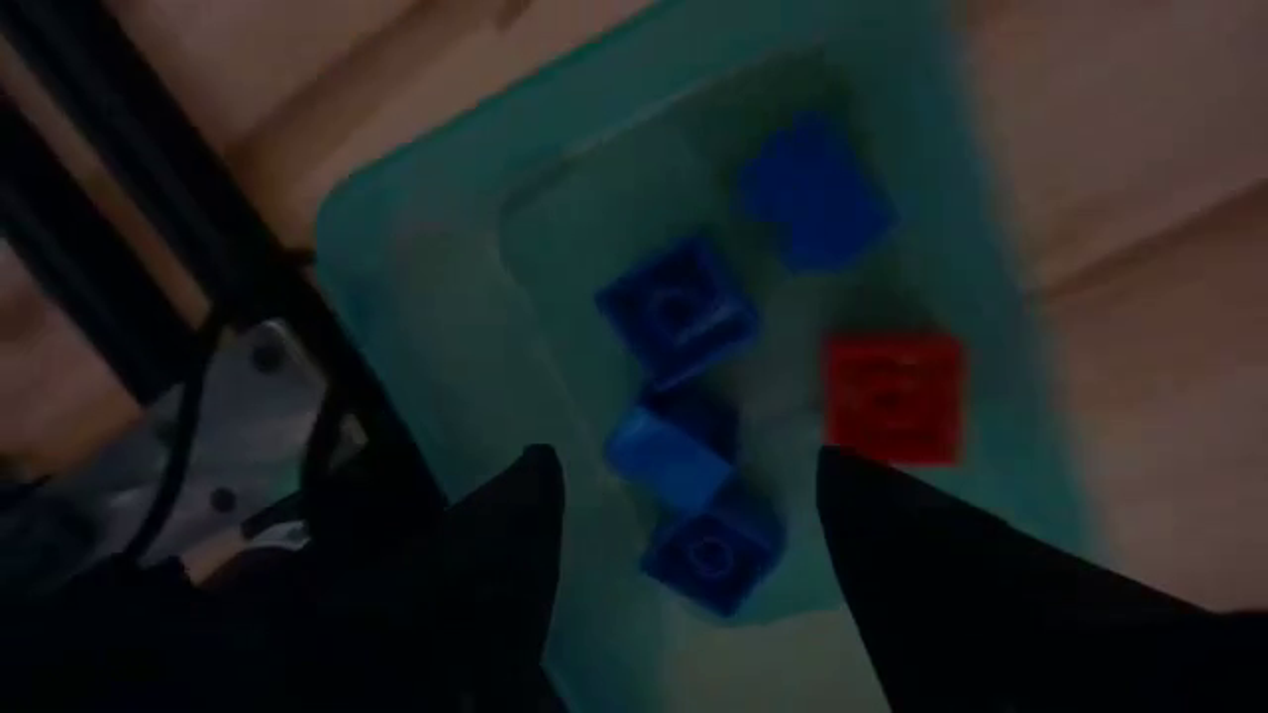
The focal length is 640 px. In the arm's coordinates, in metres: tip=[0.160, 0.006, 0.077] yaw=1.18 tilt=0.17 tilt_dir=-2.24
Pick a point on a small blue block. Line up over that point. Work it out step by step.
Small blue block: at (670, 448)
Spot straight below the gripper: (715, 370)
Error right in the image ~ -0.012 m
Error up in the image ~ -0.023 m
Image right, in the arm's axes = (cos(yaw), sin(yaw)) = (cos(1.18), sin(1.18)) = (0.381, 0.925)
Image up, in the arm's axes = (-sin(yaw), cos(yaw)) = (-0.925, 0.381)
Move = error right * image right + error up * image up = -0.012 * (0.381, 0.925) + (-0.023) * (-0.925, 0.381) = (0.017, -0.020) m
Target = tip + move = (0.160, 0.006) + (0.017, -0.020) = (0.177, -0.014) m
Distance to move = sqrt(0.017**2 + (-0.020)**2) = 0.026 m
Already lined up (within 0.02 m)? 0.026 >= 0.02, so no
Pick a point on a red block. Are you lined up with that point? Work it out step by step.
Red block: at (892, 375)
Spot straight below the gripper: (715, 370)
Error right in the image ~ 0.045 m
Error up in the image ~ -0.001 m
Image right, in the arm's axes = (cos(yaw), sin(yaw)) = (cos(1.18), sin(1.18)) = (0.381, 0.925)
Image up, in the arm's axes = (-sin(yaw), cos(yaw)) = (-0.925, 0.381)
Move = error right * image right + error up * image up = 0.045 * (0.381, 0.925) + (-0.001) * (-0.925, 0.381) = (0.018, 0.041) m
Target = tip + move = (0.160, 0.006) + (0.018, 0.041) = (0.178, 0.047) m
Distance to move = sqrt(0.018**2 + 0.041**2) = 0.045 m
Lined up (within 0.02 m)? 0.045 >= 0.02, so no
